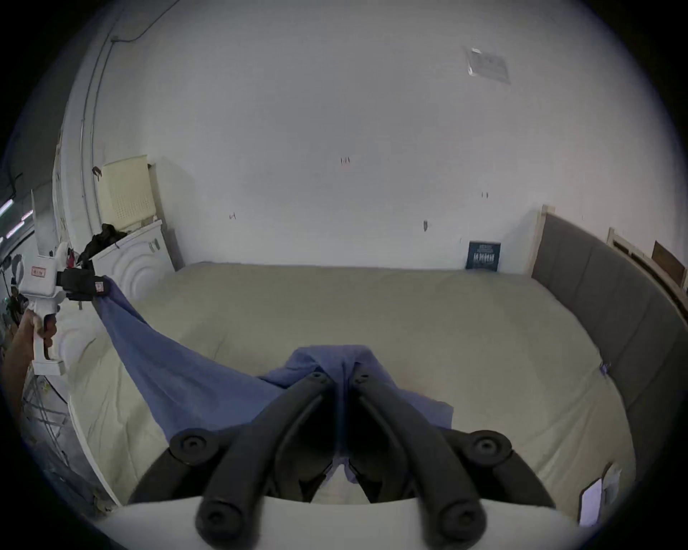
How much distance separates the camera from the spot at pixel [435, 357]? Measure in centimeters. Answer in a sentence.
The spot at pixel [435, 357] sits 43.5 cm from the camera.
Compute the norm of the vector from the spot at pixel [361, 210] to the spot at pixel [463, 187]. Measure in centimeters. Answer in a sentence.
A straight line from the spot at pixel [361, 210] to the spot at pixel [463, 187] would be 45.4 cm long.
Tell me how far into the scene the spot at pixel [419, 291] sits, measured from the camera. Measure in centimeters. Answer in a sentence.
The spot at pixel [419, 291] sits 68.8 cm from the camera.
